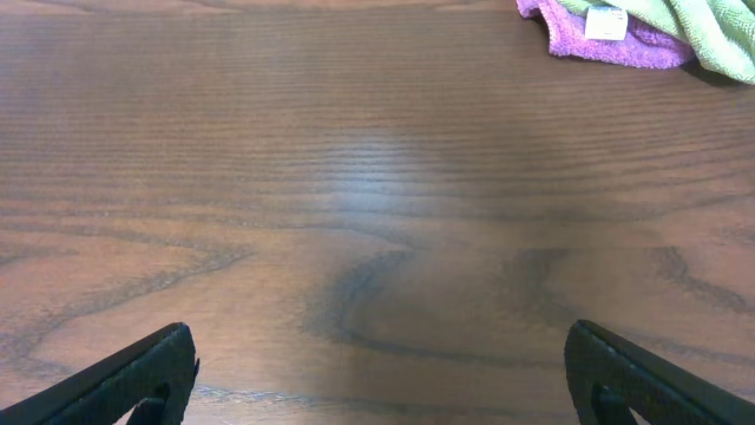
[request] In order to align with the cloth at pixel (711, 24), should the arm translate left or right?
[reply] right
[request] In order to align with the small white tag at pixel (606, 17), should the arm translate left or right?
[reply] right
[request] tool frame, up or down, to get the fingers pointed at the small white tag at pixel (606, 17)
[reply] up
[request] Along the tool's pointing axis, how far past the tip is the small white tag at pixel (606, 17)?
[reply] 0.183 metres
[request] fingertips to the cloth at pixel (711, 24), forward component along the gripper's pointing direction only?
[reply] 0.163 metres
